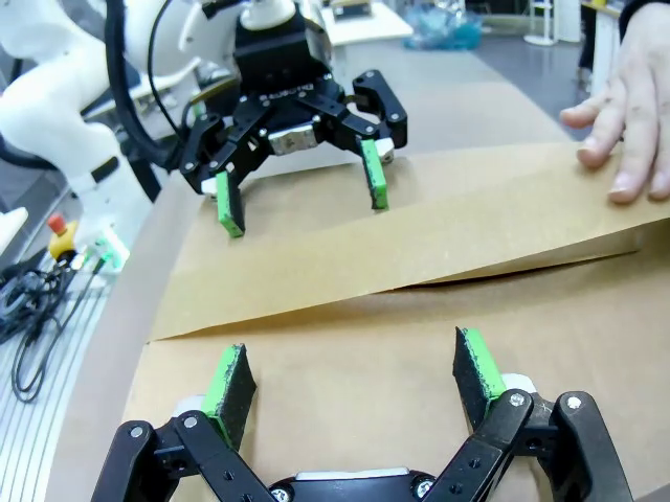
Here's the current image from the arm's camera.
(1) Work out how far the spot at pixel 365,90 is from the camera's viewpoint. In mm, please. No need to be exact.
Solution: 246
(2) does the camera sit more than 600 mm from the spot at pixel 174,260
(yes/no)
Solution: no
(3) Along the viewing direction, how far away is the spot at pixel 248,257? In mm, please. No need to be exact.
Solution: 208
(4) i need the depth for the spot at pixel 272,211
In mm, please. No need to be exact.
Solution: 241
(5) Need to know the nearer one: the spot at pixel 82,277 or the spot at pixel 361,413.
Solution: spot at pixel 361,413
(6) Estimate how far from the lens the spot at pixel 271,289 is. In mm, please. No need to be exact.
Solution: 190
